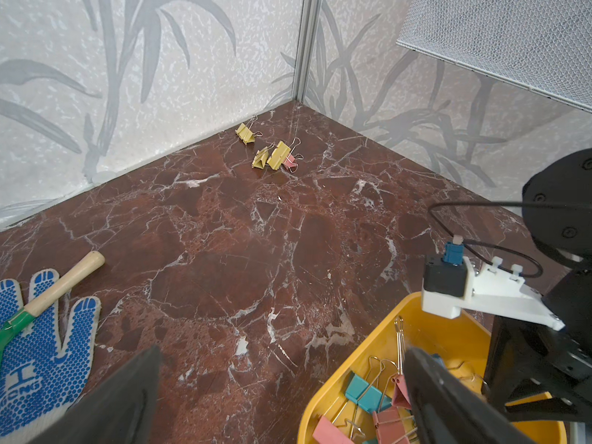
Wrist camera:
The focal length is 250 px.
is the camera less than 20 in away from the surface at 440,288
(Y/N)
Y
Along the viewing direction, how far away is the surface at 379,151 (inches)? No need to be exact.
25 in
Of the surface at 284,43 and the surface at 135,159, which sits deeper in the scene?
the surface at 284,43
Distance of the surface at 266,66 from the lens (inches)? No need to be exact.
26 in
